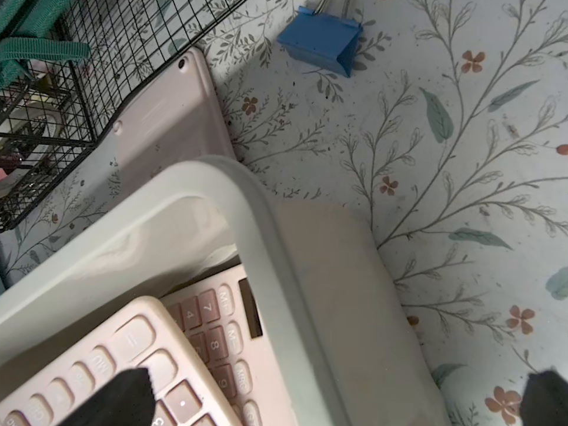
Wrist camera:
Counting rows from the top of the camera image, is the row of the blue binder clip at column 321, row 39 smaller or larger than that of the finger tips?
smaller
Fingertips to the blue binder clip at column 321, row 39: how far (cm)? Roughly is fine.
about 21 centimetres
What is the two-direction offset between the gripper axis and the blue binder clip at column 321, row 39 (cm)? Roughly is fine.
1 centimetre to the left and 4 centimetres up
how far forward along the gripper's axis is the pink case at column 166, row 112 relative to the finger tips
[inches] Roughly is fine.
about 10 inches
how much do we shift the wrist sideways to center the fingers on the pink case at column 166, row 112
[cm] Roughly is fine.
15 centimetres to the left
